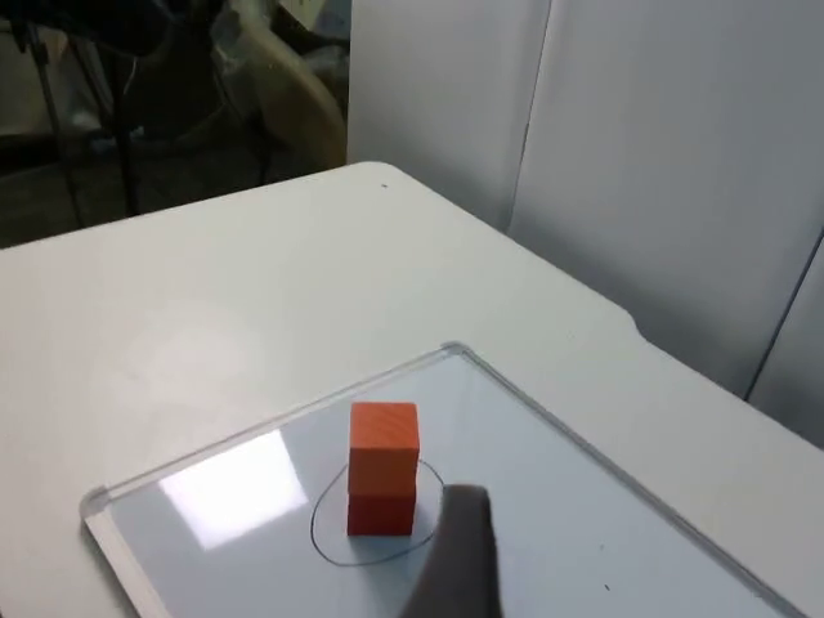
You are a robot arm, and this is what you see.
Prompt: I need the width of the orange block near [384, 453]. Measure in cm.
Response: 4.7 centimeters

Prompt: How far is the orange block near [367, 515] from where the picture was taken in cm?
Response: 58.7 centimeters

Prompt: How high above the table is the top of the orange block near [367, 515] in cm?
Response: 5.3 centimeters

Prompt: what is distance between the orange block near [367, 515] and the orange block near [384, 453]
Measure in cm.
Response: 6.8 centimeters

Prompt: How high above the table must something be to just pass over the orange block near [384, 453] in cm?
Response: 10.8 centimeters

